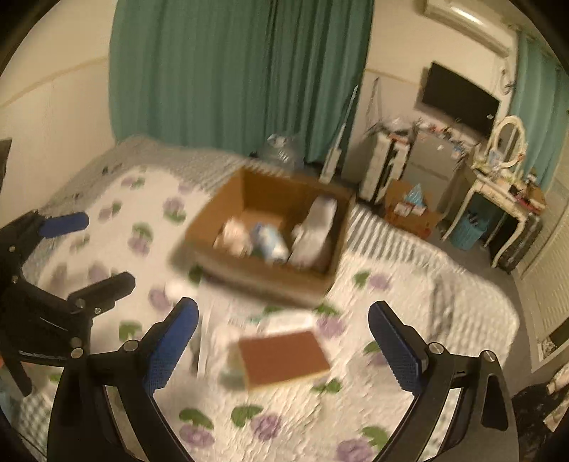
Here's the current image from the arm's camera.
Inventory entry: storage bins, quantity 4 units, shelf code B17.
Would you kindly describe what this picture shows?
Black and blue gripper parts are seen above a flower-patterned bed holding an open box of items and a flat reddish-brown object, with curtains, a wall-mounted screen and a dressing table with a mirror in the background.
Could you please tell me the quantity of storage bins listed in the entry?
4 units
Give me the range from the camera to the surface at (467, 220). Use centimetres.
136.6 centimeters
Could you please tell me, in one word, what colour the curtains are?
Green
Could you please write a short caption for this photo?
A robot gripper reaches over a bed with a floral cover and an open cardboard box.
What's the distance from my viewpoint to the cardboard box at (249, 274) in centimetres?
30.4 centimeters
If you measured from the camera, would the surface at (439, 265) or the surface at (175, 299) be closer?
the surface at (175, 299)
